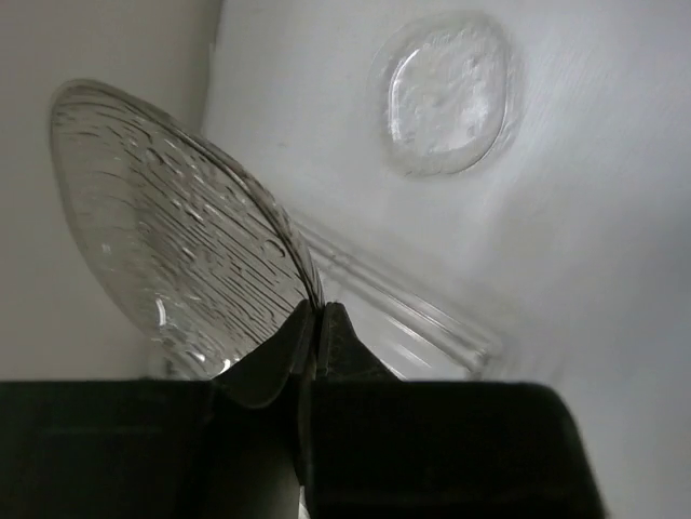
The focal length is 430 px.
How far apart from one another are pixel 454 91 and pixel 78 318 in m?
0.617

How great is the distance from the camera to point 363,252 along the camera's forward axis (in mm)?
493

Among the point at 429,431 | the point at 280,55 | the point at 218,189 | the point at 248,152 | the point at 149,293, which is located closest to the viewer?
the point at 429,431

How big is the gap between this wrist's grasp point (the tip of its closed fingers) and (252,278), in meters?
0.040

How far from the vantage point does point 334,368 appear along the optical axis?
0.086 meters

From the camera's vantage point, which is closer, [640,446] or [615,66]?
[615,66]

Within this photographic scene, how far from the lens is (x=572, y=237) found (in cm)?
34.7

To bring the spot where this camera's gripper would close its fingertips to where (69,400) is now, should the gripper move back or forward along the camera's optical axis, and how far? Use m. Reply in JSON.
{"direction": "back", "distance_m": 0.116}

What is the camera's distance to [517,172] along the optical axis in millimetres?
368

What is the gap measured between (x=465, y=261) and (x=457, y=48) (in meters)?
0.197

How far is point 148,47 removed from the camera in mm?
540

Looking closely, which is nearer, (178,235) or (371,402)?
(371,402)

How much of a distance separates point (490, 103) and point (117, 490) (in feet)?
1.340

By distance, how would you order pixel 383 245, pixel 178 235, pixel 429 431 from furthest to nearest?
1. pixel 383 245
2. pixel 178 235
3. pixel 429 431

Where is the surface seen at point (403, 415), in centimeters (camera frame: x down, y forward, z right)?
(1.1, 3.2, 0.5)

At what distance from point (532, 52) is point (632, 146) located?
0.360 feet

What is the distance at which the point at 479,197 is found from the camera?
394mm

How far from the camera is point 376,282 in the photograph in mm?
487

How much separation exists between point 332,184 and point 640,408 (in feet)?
1.212

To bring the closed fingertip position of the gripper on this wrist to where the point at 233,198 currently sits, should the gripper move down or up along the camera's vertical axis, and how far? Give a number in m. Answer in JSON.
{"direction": "up", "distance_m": 0.041}

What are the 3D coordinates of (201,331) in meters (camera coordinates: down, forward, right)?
(0.034, 0.210, -0.067)

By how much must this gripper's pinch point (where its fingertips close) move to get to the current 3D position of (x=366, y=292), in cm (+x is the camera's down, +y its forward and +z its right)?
(1.7, 35.0, 4.0)

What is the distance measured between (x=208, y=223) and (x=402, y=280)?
319 millimetres

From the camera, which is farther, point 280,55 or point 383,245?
point 280,55

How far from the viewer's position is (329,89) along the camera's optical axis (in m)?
0.489

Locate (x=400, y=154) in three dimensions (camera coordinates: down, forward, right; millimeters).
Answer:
(-114, 442, 65)

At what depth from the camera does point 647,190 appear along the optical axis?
0.310 metres
